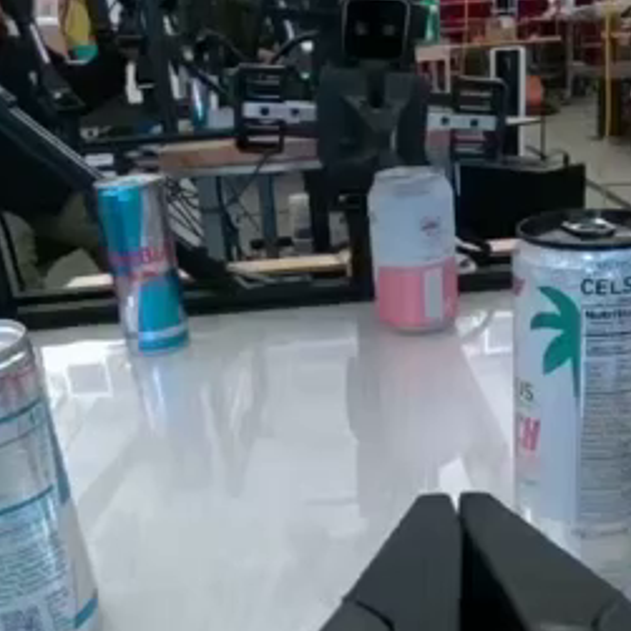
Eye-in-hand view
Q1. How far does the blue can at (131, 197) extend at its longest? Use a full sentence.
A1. The true length of the blue can at (131, 197), not its pixel size, is 0.135 metres.

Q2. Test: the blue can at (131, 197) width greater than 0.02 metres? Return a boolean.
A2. True

